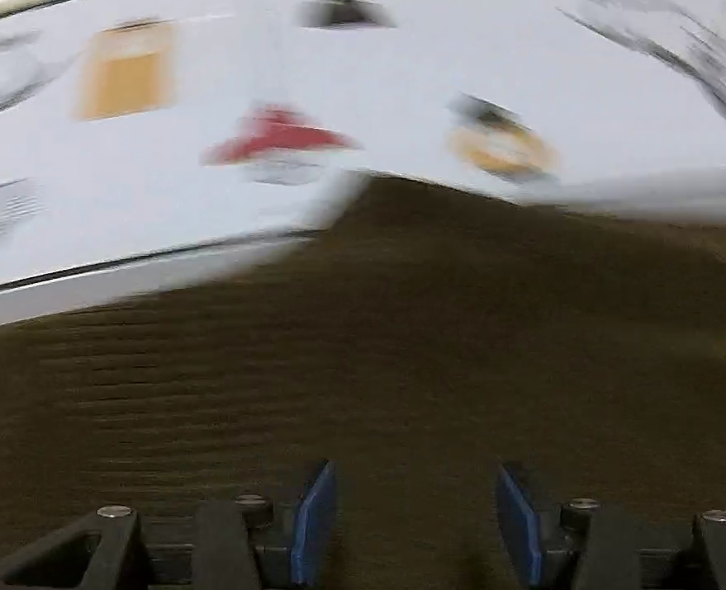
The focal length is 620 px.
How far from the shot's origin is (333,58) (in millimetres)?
396

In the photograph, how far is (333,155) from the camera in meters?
0.338

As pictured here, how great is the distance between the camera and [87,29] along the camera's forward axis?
41.2 cm

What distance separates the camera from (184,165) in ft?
1.077

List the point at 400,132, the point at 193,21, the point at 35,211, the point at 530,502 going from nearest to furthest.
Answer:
the point at 530,502 < the point at 35,211 < the point at 400,132 < the point at 193,21

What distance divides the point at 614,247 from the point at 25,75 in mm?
401

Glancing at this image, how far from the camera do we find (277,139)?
1.130 feet

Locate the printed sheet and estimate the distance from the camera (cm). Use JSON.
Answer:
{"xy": [187, 170], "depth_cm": 32.6}

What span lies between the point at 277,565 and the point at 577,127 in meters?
0.354

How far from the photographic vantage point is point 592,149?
36.1 centimetres

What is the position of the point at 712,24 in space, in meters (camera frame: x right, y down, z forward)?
(0.337, -0.275, 0.496)

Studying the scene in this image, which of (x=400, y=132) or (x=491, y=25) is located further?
(x=491, y=25)

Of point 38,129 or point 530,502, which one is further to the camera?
point 38,129

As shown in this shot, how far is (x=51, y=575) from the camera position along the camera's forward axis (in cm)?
7.8

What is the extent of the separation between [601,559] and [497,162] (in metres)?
0.294

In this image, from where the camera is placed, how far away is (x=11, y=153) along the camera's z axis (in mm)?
331

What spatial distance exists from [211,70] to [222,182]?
4.34 inches

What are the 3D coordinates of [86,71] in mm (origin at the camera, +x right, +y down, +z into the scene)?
(-195, -156, 380)
